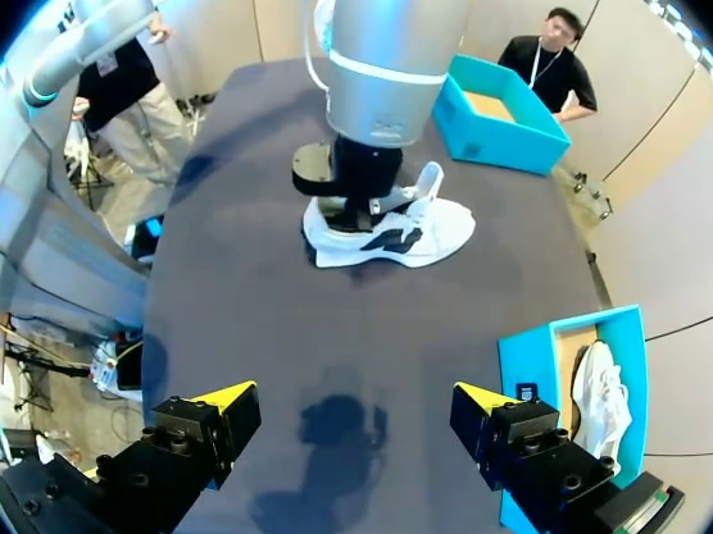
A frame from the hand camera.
> In this picture, how far from the camera is the surface at <321, 338>?
The camera is 40.1 centimeters from the surface at <321, 338>.
> In this picture, how far from the camera is the surface at <355, 474>?
The camera is 31.9 centimeters from the surface at <355, 474>.
> In this picture, how far from the camera is the surface at <346, 99>?
The camera is 18.9 centimeters from the surface at <346, 99>.
